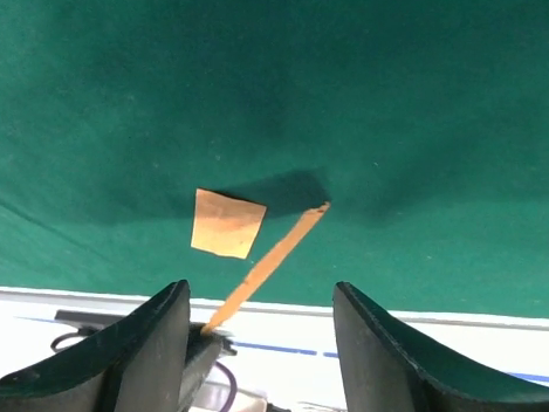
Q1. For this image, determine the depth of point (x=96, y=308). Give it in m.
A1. 0.403 m

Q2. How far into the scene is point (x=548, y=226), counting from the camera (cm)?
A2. 13.3 cm

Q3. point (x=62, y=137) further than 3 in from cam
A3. yes

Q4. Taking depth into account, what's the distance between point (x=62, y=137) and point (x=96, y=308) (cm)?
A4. 29.6 cm

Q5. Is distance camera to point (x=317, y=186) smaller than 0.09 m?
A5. no

